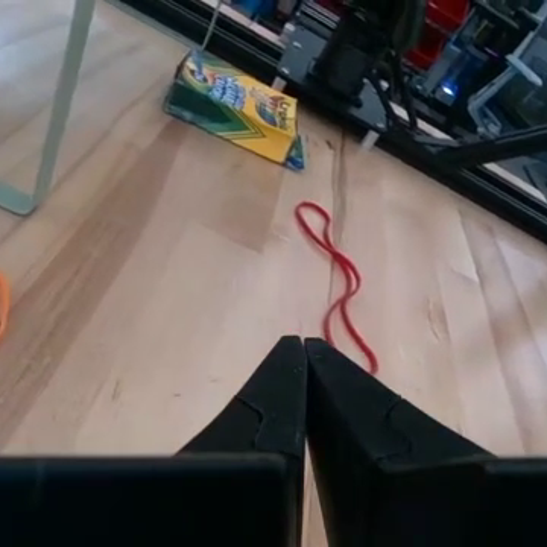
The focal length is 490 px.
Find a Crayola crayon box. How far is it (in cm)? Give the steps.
Pixel: (219, 99)
Endpoints: (174, 77), (297, 134)
Span in the image = √((297 - 174)² + (134 - 77)²) = 136 px
Physical span ≈ 10.0 cm
Distance from the camera = focal length × physical span / span in the image = 490 × 10.0 / 136 = 36.0 cm
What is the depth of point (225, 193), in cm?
32.1
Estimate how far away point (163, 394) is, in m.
0.20
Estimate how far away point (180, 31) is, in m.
0.48
